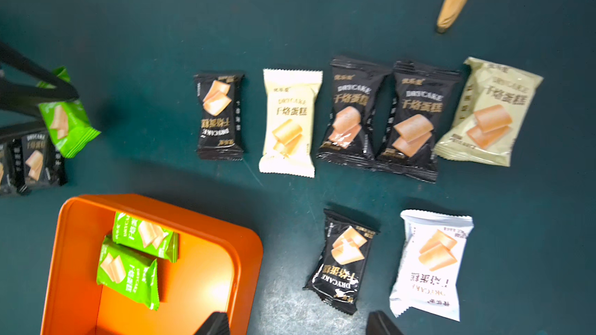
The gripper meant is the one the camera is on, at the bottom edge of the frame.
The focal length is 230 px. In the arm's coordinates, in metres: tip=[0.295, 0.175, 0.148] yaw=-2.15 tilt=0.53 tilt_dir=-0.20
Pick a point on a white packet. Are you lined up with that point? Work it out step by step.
White packet: pixel (431, 264)
Going straight down, the gripper lands at: (317, 256)
Offset right in the image ≈ 0.097 m
Offset up in the image ≈ 0.001 m
Image right, in the arm's axes = (cos(yaw), sin(yaw)) = (cos(-2.15), sin(-2.15)) = (-0.547, -0.837)
Image up, in the arm's axes = (-sin(yaw), cos(yaw)) = (0.837, -0.547)
Move = offset right × image right + offset up × image up = 0.097 × (-0.547, -0.837) + 0.001 × (0.837, -0.547) = (-0.052, -0.082) m
Target = tip + move = (0.295, 0.175) + (-0.052, -0.082) = (0.243, 0.093) m
Distance to move = √((-0.052)² + (-0.082)²) = 0.097 m
Lined up (within 0.02 m)? 0.097 ≥ 0.02, so no
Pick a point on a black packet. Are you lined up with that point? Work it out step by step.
Black packet: pixel (344, 260)
Going straight down, the gripper lands at: (317, 256)
Offset right in the image ≈ 0.026 m
Offset up in the image ≈ 0.001 m
Image right, in the arm's axes = (cos(yaw), sin(yaw)) = (cos(-2.15), sin(-2.15)) = (-0.547, -0.837)
Image up, in the arm's axes = (-sin(yaw), cos(yaw)) = (0.837, -0.547)
Move = offset right × image right + offset up × image up = 0.026 × (-0.547, -0.837) + 0.001 × (0.837, -0.547) = (-0.013, -0.022) m
Target = tip + move = (0.295, 0.175) + (-0.013, -0.022) = (0.282, 0.153) m
Distance to move = √((-0.013)² + (-0.022)²) = 0.026 m
Lined up (within 0.02 m)? 0.026 ≥ 0.02, so no
